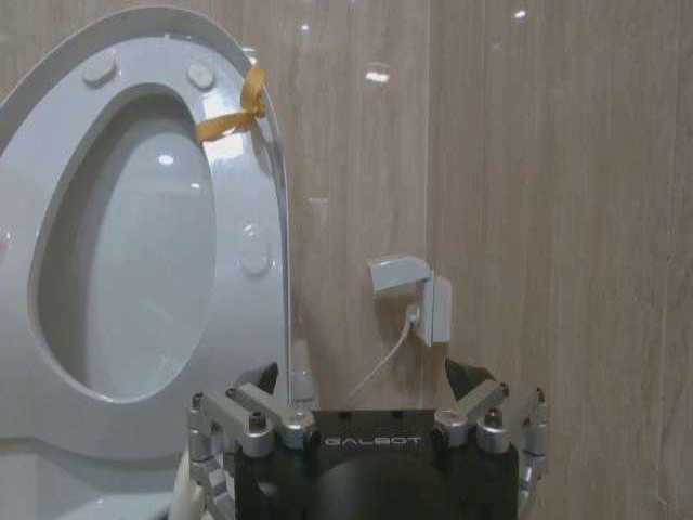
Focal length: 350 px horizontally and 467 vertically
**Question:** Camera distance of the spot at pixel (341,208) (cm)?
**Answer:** 76 centimeters.

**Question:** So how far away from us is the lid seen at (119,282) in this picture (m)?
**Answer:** 0.46 meters.

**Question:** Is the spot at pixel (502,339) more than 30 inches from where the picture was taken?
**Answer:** No.

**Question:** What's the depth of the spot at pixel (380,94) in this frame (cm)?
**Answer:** 79 centimeters.

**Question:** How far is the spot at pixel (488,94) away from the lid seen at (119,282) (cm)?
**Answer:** 59 centimeters.

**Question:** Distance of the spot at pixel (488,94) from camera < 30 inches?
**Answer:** Yes.

